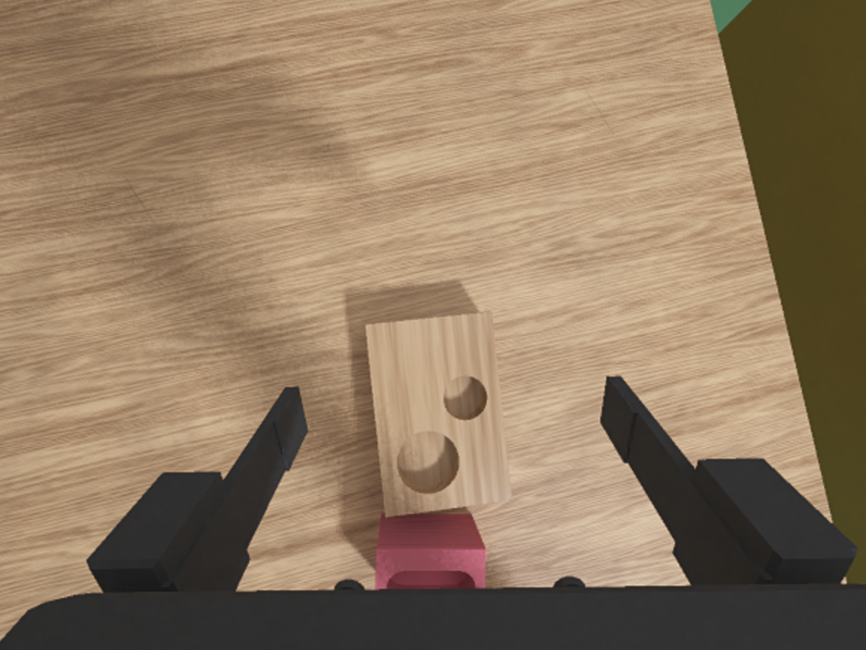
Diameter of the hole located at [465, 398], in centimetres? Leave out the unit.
3.0
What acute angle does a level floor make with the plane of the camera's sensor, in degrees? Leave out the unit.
5
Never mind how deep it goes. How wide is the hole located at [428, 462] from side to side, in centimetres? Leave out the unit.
4.2
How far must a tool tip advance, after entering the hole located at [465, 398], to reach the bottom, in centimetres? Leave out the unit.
1.8
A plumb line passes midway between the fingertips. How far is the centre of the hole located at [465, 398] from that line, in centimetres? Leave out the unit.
3.1
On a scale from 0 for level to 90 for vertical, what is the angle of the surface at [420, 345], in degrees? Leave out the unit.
0
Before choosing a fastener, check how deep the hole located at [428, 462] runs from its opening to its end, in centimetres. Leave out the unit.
1.6
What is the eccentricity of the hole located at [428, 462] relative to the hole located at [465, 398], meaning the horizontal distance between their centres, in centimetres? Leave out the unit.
4.9
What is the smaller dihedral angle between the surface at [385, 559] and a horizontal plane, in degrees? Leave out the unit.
0
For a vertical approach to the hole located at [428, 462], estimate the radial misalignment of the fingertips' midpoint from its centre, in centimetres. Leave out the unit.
5.8
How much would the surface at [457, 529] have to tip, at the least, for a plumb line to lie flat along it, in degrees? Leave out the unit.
0
